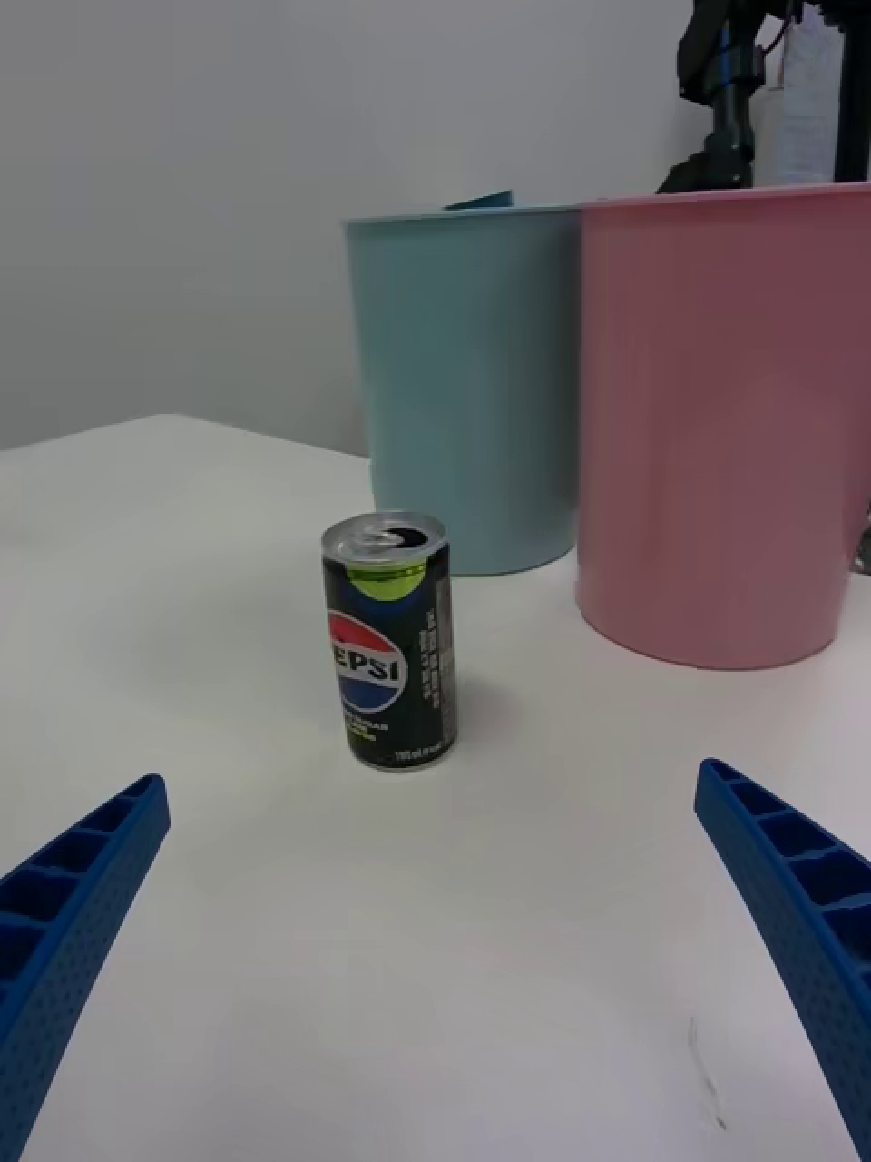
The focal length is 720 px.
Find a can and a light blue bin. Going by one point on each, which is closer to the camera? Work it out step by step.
Can: pixel (389, 594), depth ≈ 27.4 cm
Light blue bin: pixel (470, 353), depth ≈ 41.2 cm
Compare the depths: 27.4 < 41.2
Answer: can
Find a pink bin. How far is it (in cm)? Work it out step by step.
Location: (726, 385)
Opposite edges: (724, 195), (724, 667)
Span in the image = 667 - 195 = 472 px
Actual span ≈ 21.7 cm
Distance = focal length · actual span / span in the image = 720 · 21.7 / 472 = 33.1 cm
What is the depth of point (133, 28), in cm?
125.6
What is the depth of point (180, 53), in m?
1.323
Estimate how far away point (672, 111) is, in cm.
266.3
